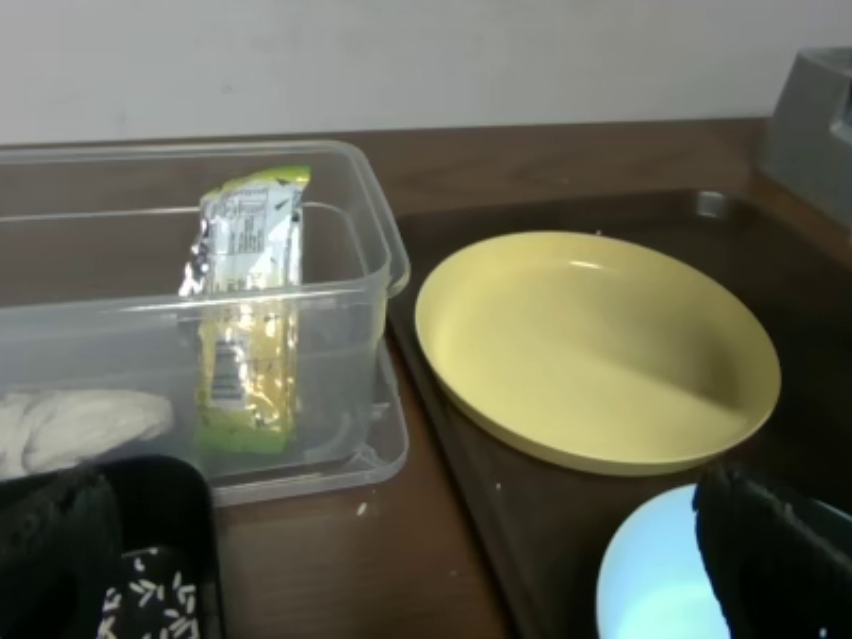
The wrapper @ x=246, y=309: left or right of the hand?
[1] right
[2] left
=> [2] left
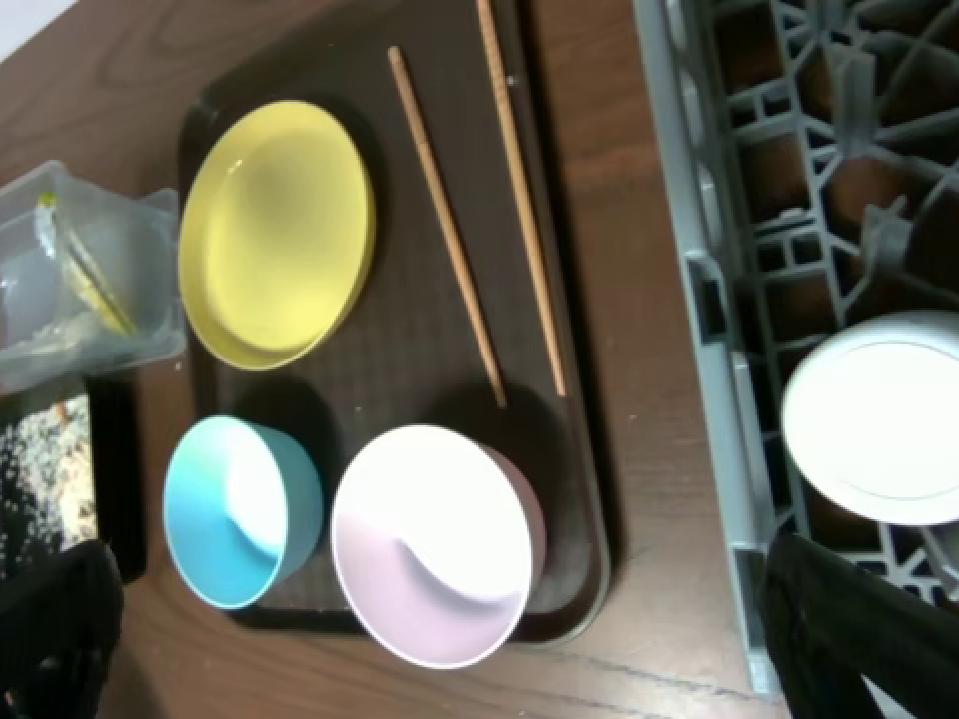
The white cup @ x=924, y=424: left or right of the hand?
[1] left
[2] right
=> [2] right
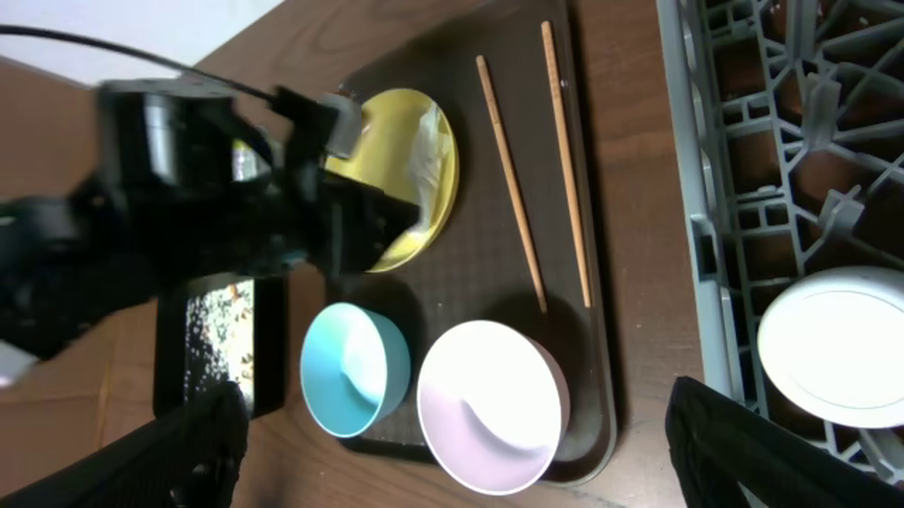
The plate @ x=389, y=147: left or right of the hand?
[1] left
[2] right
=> [1] left
